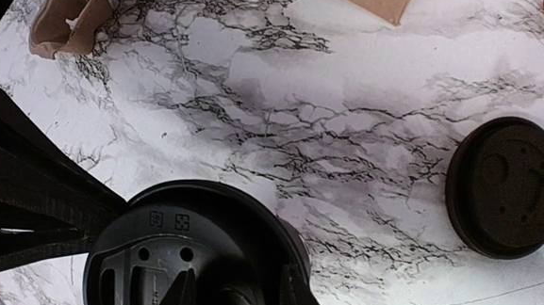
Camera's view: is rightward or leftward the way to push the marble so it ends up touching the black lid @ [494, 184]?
Rightward

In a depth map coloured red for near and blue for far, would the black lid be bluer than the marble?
No

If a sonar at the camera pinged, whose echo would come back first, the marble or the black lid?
The black lid

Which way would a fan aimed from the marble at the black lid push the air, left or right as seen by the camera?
Right

